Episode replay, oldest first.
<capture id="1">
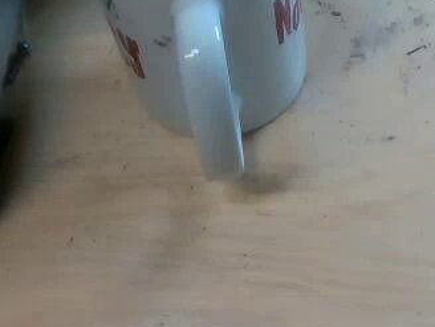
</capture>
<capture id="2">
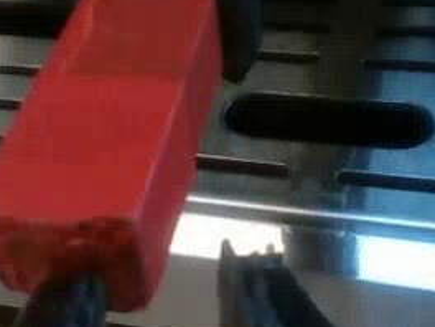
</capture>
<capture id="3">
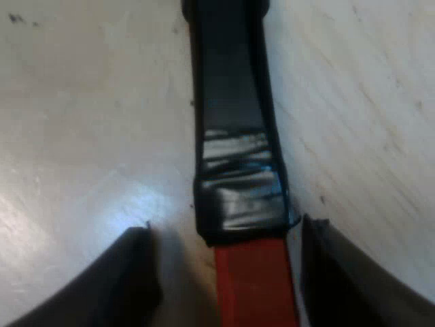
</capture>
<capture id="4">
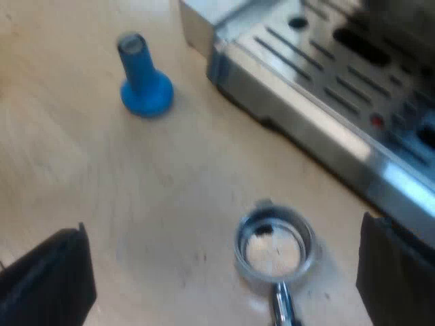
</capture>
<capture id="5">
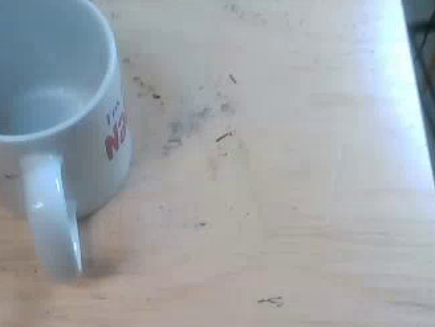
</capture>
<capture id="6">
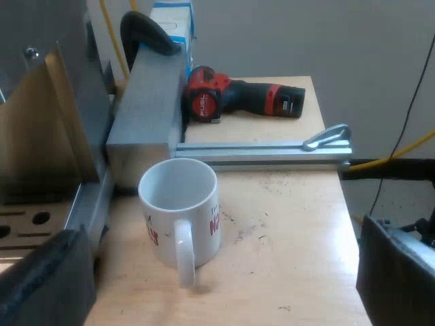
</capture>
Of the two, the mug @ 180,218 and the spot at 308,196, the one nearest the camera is the mug @ 180,218.
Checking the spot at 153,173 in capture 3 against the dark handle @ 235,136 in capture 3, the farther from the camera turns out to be the spot at 153,173 in capture 3.
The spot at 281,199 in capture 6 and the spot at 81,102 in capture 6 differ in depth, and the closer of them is the spot at 81,102 in capture 6.
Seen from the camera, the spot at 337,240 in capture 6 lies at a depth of 0.488 metres.
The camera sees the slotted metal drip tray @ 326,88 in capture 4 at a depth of 0.342 metres.
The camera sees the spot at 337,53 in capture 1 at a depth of 0.381 metres.
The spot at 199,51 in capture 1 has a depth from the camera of 0.280 metres.
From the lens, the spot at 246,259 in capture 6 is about 0.473 metres away.
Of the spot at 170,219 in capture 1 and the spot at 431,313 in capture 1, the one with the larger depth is the spot at 170,219 in capture 1.
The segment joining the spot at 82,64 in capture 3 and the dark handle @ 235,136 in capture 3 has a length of 0.060 metres.
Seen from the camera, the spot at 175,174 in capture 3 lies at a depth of 0.131 metres.
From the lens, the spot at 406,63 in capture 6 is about 1.334 metres away.
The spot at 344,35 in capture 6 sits 1.282 metres from the camera.
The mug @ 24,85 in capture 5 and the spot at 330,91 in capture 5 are 0.168 metres apart.
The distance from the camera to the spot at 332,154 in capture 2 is 0.267 metres.
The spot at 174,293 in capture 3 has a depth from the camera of 0.126 metres.
